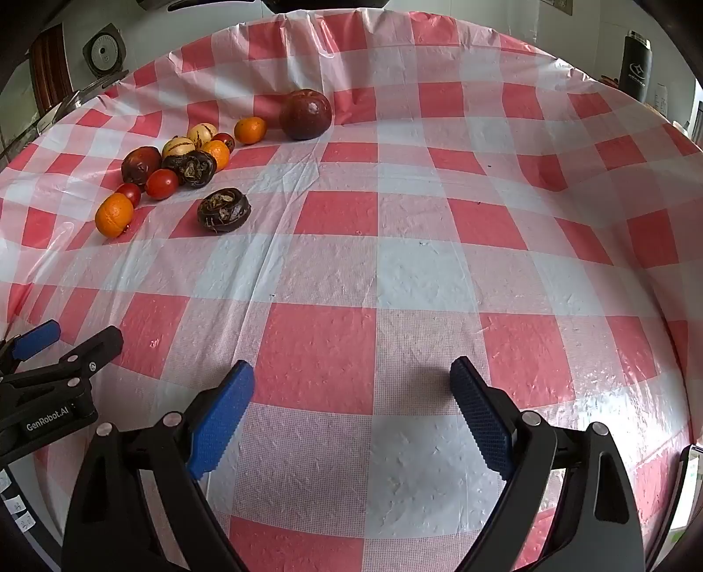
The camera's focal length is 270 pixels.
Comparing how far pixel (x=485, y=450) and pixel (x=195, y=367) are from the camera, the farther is pixel (x=195, y=367).
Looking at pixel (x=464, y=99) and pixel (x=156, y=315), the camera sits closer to pixel (x=156, y=315).
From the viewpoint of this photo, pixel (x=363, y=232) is 17.5 cm away.
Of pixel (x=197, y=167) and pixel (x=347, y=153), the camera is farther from pixel (x=347, y=153).
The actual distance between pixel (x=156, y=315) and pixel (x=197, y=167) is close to 15.3 cm.
